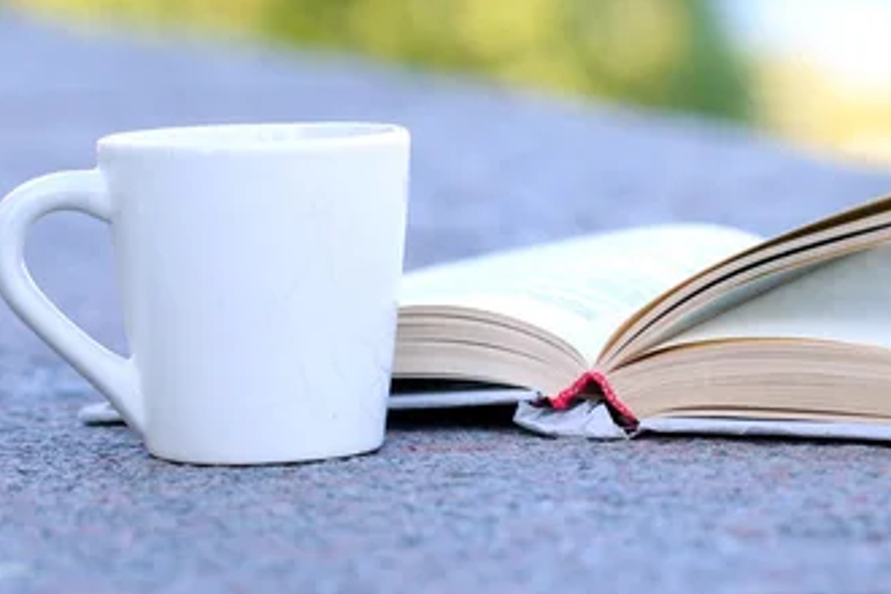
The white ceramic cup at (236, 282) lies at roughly 76.2 cm from the camera.
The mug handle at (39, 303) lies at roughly 79.1 cm from the camera.
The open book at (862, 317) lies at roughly 80.0 cm from the camera.
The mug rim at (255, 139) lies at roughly 80.6 cm from the camera.
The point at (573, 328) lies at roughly 81.5 cm from the camera.
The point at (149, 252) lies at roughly 76.7 cm from the camera.
